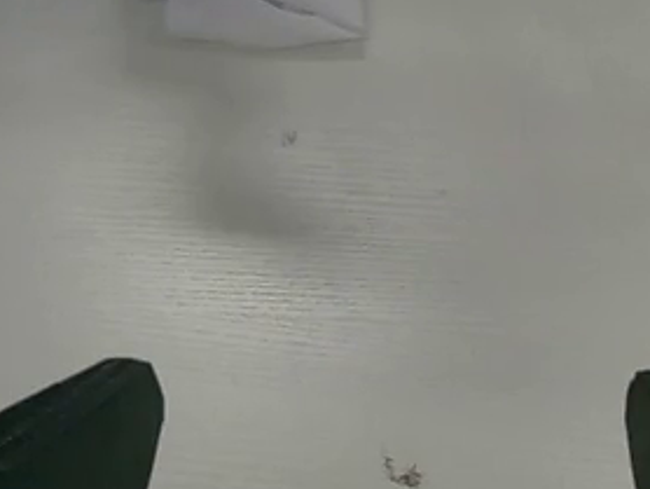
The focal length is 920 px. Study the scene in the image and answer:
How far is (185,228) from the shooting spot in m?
0.414

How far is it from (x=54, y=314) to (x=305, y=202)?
11.7cm

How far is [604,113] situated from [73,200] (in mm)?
248

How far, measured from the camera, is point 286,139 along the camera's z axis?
0.426 metres

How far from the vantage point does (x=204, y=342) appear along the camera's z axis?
0.397 meters

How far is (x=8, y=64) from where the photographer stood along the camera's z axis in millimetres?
439

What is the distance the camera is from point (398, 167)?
42.2cm

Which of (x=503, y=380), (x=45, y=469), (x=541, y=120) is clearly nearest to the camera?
(x=45, y=469)

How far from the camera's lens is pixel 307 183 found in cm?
41.9

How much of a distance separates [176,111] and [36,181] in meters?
0.069

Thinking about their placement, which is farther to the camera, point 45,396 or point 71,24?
point 71,24

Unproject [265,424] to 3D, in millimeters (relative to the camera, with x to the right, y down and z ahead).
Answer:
(-24, 76, 386)

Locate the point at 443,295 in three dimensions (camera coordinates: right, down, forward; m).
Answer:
(0.053, 0.023, 0.402)

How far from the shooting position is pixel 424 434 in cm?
38.4

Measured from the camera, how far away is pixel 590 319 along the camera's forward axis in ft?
1.307

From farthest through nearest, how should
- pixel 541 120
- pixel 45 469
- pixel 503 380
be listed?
pixel 541 120 > pixel 503 380 > pixel 45 469

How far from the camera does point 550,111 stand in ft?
1.410

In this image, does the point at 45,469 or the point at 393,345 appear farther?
the point at 393,345

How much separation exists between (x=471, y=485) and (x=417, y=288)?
0.289 feet

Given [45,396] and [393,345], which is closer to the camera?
[45,396]

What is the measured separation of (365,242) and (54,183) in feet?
0.460

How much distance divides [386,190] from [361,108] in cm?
4.2

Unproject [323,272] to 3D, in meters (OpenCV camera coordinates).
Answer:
(0.000, 0.013, 0.407)
